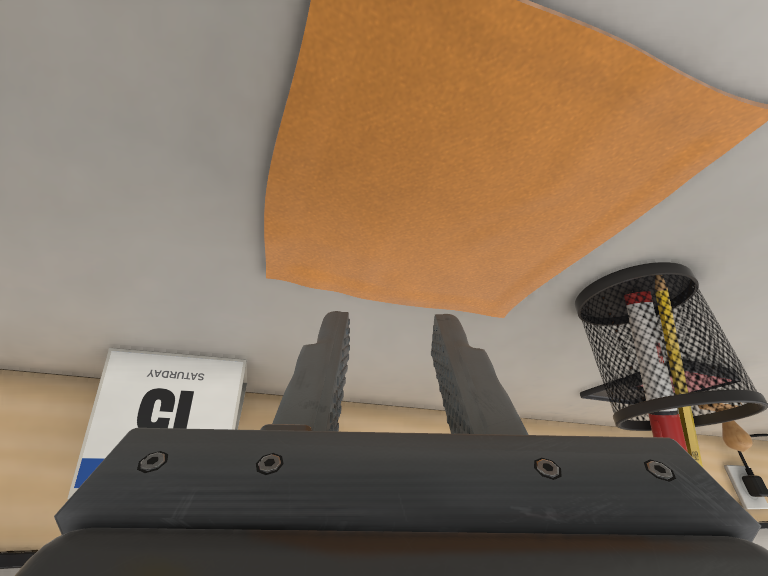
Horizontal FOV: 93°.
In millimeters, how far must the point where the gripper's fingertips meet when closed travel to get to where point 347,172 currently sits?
83

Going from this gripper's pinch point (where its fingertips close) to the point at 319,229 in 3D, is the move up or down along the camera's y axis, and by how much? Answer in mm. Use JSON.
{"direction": "up", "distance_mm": 55}

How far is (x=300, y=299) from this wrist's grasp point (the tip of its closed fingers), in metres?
0.148

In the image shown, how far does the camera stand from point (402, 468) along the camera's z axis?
6.6 centimetres

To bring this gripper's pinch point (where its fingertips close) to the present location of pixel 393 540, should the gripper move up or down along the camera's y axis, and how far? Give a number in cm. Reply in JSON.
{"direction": "down", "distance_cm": 1.7}

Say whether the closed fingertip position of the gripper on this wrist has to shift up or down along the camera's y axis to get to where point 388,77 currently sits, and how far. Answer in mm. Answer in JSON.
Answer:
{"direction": "up", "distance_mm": 102}

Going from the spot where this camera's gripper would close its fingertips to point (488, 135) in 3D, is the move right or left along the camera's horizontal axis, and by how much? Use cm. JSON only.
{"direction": "right", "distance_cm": 4.4}

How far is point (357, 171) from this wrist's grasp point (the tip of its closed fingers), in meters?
0.082

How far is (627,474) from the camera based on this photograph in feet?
0.216

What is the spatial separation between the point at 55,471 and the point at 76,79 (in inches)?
16.79

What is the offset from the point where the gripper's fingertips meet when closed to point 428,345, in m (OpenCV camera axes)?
(0.043, 0.039, 0.213)

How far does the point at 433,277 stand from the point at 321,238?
8.7 cm

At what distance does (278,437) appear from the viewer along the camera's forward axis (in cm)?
7.2

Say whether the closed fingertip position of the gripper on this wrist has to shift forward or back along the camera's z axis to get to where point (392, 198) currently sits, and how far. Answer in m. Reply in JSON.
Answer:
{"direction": "forward", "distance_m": 0.035}

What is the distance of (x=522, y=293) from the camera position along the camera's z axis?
11.08 inches

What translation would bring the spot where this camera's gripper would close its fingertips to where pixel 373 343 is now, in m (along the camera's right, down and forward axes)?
(-0.014, 0.036, 0.206)

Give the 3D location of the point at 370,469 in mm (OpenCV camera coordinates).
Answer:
(-2, 32, 65)

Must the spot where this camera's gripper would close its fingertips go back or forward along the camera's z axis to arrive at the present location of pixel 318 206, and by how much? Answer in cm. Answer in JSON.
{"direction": "forward", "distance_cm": 3.9}

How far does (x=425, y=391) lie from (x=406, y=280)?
29.2 cm

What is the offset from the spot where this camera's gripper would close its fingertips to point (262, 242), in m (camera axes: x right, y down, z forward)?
(-0.080, -0.049, 0.070)
